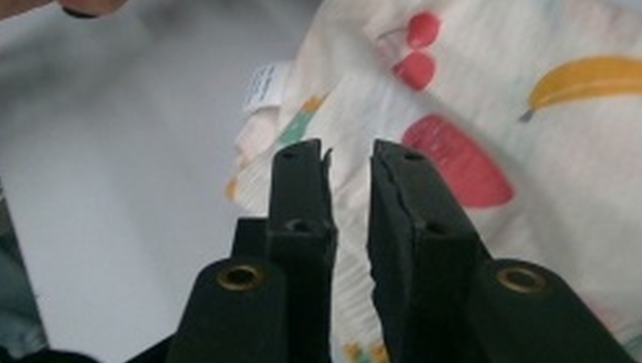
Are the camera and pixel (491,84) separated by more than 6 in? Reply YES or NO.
YES

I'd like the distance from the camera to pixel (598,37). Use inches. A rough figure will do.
I'd say 7 in.

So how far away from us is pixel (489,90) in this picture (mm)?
Maybe 188 mm.

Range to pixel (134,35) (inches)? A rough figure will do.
That's 12 in.

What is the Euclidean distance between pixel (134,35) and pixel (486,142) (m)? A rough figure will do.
I get 0.21 m.

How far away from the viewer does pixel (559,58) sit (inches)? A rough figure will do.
Depth: 7 in.

